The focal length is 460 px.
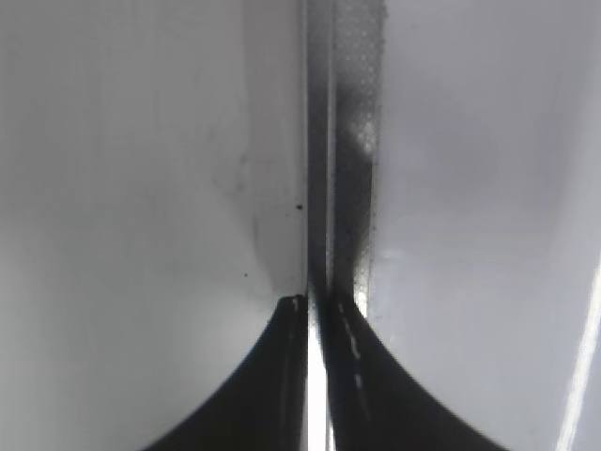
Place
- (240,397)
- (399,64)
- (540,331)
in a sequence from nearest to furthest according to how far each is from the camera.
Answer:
(240,397)
(399,64)
(540,331)

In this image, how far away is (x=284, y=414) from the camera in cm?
6.9

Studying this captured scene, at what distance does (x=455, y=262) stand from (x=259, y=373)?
0.226ft

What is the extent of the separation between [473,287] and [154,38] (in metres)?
0.106

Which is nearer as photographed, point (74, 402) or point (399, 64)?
point (399, 64)

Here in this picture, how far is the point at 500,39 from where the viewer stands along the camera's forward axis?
0.366 ft

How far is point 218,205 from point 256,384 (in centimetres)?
5.8

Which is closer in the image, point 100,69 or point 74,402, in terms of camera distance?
point 100,69

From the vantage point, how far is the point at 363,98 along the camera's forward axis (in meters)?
0.110

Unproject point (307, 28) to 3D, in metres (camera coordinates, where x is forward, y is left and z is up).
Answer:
(0.105, -0.002, 0.041)

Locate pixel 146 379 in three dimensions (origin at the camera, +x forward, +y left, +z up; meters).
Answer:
(0.147, 0.048, -0.053)

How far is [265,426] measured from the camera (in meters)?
0.067

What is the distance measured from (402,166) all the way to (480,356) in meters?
0.065

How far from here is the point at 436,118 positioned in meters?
0.114

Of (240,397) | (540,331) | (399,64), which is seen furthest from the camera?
(540,331)

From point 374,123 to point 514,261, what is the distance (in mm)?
56

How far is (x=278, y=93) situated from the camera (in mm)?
111

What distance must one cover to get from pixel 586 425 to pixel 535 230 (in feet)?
0.258

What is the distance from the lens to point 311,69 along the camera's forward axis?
0.108 metres

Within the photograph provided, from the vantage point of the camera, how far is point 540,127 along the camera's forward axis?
0.117 metres

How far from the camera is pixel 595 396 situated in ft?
0.488

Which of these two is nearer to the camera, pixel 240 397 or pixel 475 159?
pixel 240 397

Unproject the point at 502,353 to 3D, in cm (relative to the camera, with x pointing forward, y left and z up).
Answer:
(13.9, -6.1, -4.3)
